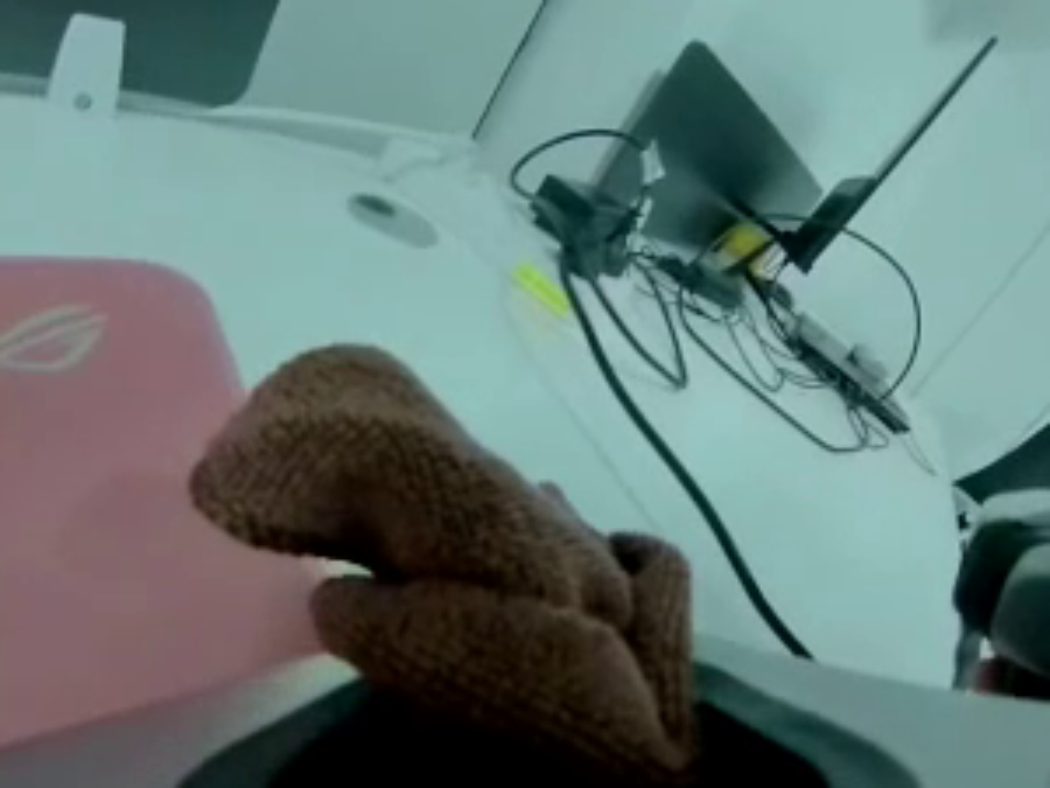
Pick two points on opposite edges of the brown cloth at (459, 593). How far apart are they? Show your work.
Physical size ≈ 3.4 cm
Endpoints: (394, 690), (532, 488)
Apparent size = √((532 − 394)² + (690 − 488)²) = 245 px
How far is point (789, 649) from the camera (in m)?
0.20
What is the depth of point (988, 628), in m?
0.08
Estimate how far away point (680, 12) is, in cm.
57.0
